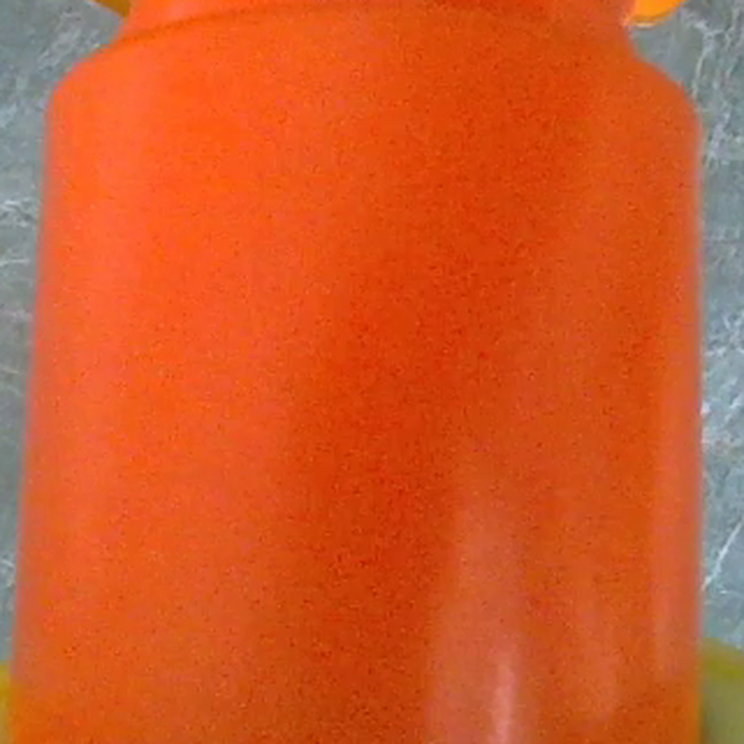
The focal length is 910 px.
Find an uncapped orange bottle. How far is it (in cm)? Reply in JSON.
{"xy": [351, 434], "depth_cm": 5.5}
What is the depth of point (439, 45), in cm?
5.6
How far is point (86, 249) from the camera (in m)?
0.06
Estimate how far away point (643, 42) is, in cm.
11.6
